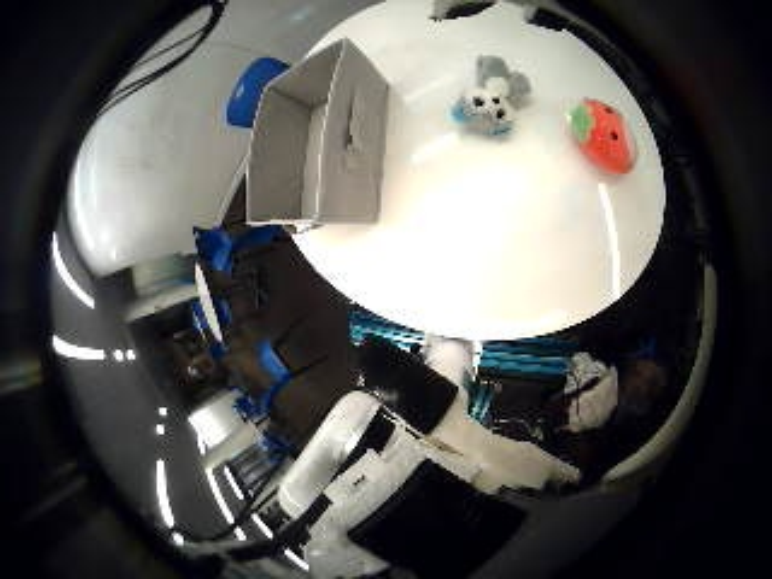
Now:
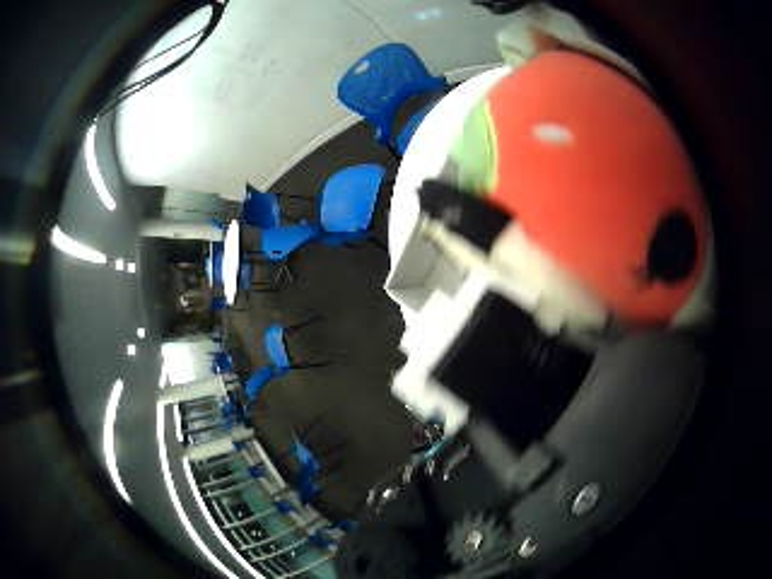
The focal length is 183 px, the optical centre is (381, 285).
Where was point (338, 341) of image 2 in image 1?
[326, 333]
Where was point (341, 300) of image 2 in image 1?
[313, 294]
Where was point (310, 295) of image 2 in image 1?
[287, 304]
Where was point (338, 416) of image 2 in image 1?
hidden
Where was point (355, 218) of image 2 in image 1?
hidden
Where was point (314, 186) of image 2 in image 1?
hidden
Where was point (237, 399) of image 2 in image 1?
[274, 435]
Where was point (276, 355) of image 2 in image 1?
[276, 369]
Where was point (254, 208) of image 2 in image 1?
[206, 244]
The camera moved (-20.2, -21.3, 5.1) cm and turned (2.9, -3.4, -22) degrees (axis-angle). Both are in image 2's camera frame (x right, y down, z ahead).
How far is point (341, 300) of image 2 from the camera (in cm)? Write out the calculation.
In image 1: (313, 294)
Lens distortion: small
Corrected for the turn = (313, 294) rotated by (-2.9, 3.4, 22) degrees = (325, 279)
Parallax in y = 279 − 300 = -21 px
Pixels from centre = 279 − 285 = -6 px
Depth = (focal length × move down − pixels from centre × move ahead) / parallax = (183 × (-21.3) − (-6) × 5.1) / (-21) = (-3897.9 − (-30.6)) / (-21) = -3867.3 / (-21) = 184.2 cm
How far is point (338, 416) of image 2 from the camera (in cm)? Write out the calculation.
In image 1: hidden, so can't triangulate
Depth by eye ≈ 186.2 cm
